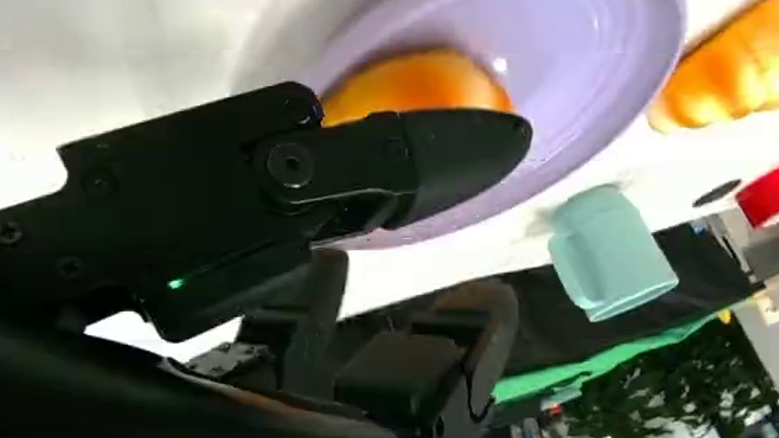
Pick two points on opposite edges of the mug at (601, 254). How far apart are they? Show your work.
Physical size ≈ 8.2 cm
Endpoints: (561, 279), (647, 228)
Apparent size = √((647 - 561)² + (279 - 228)²) = 100 px
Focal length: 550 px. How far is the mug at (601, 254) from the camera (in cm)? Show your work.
Depth = focal length × physical size / apparent size = 550 × 8.2 / 100 = 45.1 cm
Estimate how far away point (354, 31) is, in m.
0.16
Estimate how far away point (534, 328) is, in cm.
91.2
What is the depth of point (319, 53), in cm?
20.2
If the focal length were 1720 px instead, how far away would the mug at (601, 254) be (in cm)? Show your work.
Depth = focal length × physical size / apparent size = 1720 × 8.2 / 100 = 141.0 cm
